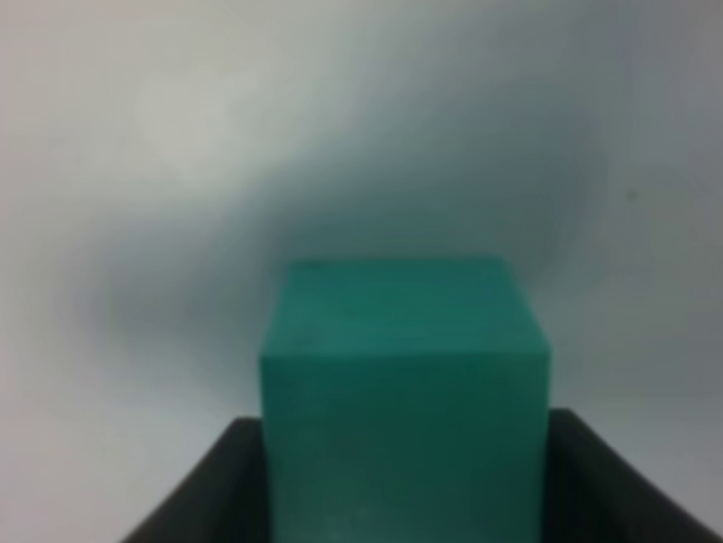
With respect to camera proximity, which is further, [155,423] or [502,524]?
[155,423]

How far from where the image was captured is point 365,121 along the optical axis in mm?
131

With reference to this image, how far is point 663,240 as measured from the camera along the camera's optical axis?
0.450 feet

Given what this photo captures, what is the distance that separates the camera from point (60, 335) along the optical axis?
14.3 centimetres

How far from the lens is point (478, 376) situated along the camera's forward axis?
111mm

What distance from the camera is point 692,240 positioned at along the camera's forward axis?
13.7cm

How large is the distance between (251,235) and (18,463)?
2.60 inches

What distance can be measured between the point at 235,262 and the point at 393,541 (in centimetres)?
5.6

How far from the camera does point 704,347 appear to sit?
0.143 metres

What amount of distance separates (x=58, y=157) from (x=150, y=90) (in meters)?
0.020

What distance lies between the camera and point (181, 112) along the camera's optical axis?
13.1 cm

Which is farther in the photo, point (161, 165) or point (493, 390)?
point (161, 165)

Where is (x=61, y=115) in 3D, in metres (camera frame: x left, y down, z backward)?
(0.051, -0.027, -0.131)

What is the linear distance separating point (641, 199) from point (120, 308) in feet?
0.316

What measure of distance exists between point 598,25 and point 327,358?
71 mm

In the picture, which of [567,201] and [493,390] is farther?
[567,201]

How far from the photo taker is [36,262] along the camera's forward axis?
139mm

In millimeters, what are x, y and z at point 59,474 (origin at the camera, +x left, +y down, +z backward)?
(59, 40, -152)

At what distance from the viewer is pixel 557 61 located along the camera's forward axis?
128 mm

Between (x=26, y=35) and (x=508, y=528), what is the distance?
4.36 inches

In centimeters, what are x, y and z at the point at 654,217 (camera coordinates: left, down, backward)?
(-5.2, -1.0, -13.6)
